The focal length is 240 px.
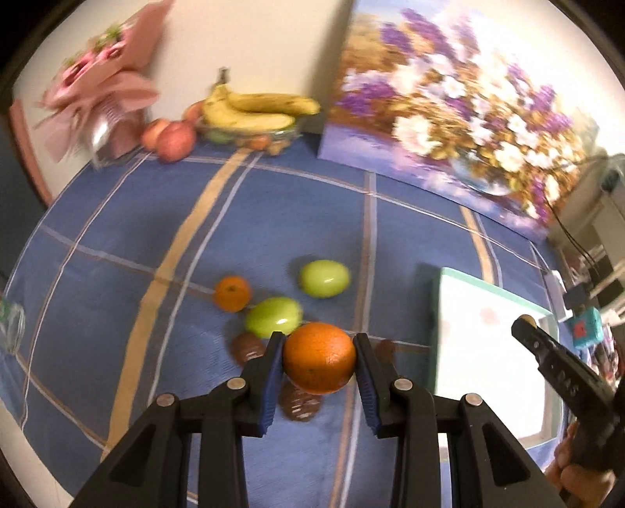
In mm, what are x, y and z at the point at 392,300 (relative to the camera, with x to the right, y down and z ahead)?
(88, 30, 266)

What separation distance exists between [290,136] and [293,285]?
0.27 meters

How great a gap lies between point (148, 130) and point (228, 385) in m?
0.48

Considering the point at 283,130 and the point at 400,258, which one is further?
the point at 283,130

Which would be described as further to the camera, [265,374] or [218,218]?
[218,218]

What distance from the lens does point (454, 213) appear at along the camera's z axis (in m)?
0.38

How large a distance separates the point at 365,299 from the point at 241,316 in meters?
0.13

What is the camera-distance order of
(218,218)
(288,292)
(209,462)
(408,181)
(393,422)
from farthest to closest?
(408,181)
(218,218)
(288,292)
(393,422)
(209,462)

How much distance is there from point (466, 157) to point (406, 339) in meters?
0.34

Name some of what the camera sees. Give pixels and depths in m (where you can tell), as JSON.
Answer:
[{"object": "pink wrapped bouquet", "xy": [102, 97]}, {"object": "rounder green fruit", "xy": [325, 278], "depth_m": 0.231}, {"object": "small tangerine", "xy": [231, 293], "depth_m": 0.213}, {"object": "blue plaid tablecloth", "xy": [137, 219], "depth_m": 0.264}, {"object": "dark wrinkled fruit", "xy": [247, 347], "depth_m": 0.188}]

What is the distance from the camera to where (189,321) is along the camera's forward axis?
214 mm

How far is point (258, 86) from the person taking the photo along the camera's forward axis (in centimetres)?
34.8

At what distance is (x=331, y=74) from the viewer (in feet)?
1.07

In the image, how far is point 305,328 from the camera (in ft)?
0.35

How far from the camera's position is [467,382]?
0.732 ft

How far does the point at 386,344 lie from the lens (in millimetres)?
223

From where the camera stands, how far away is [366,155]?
37.0 centimetres

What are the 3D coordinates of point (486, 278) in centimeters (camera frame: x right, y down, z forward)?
(26.5, 0.5, 30.5)
